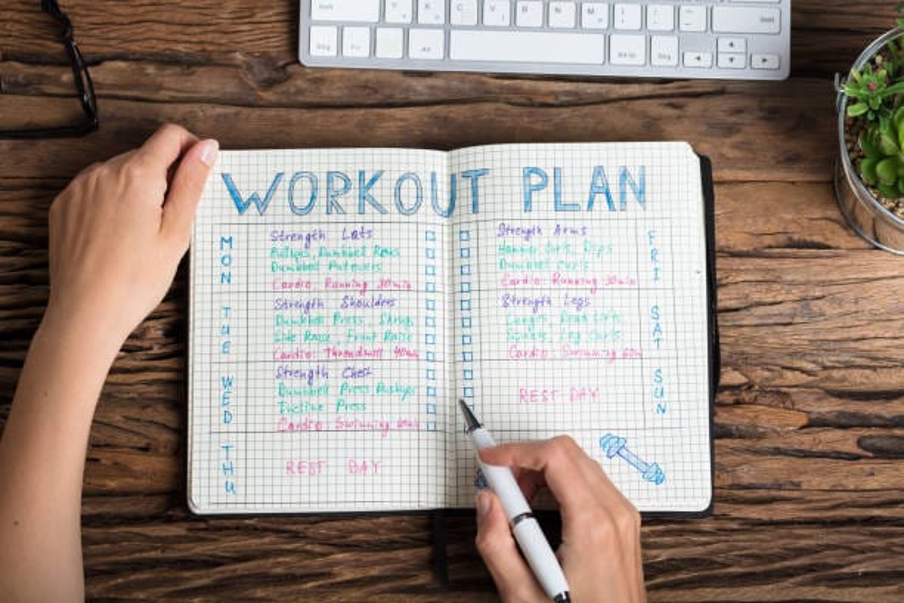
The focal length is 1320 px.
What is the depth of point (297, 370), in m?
0.740
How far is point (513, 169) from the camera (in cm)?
74.7
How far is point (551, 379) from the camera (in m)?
0.738
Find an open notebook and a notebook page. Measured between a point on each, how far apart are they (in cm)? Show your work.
Open notebook: pixel (449, 324), depth ≈ 74.4 cm
Notebook page: pixel (588, 312), depth ≈ 74.2 cm
Gap in the image plane ≈ 7.8 cm
Depth gap = 74.4 − 74.2 = 0.2 cm
Straight-line distance = √(gap in the image plane² + depth gap²) = √(7.8² + 0.2²) = 7.8 cm
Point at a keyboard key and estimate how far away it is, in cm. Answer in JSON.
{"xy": [526, 46], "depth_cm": 76.6}
